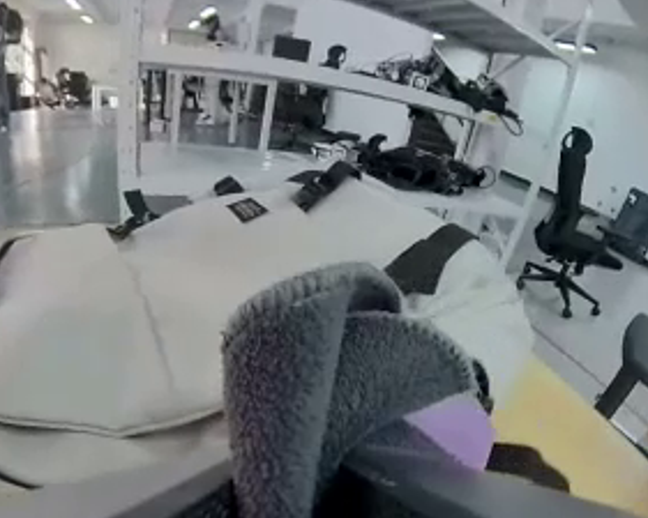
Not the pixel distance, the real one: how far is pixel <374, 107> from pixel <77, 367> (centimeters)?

452.7

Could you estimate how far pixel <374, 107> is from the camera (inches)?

164.0

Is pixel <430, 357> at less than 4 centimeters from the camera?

No

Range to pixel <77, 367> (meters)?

0.159

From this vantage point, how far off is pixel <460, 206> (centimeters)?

155.9

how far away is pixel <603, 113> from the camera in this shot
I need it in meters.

4.050

